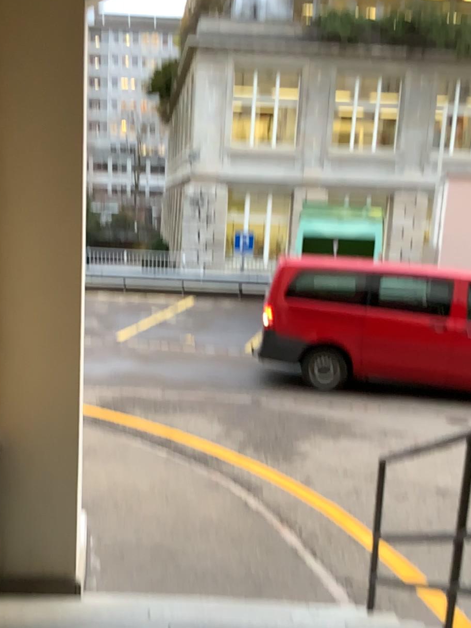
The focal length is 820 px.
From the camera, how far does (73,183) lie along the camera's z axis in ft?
13.9

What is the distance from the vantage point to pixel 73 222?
4.26 meters

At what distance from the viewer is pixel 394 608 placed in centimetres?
355

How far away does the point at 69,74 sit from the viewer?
4136 millimetres

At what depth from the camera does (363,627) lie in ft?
8.92

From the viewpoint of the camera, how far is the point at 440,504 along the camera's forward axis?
145 inches

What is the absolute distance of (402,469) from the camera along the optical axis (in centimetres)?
403

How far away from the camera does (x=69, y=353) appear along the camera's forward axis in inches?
173

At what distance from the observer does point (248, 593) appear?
4444mm
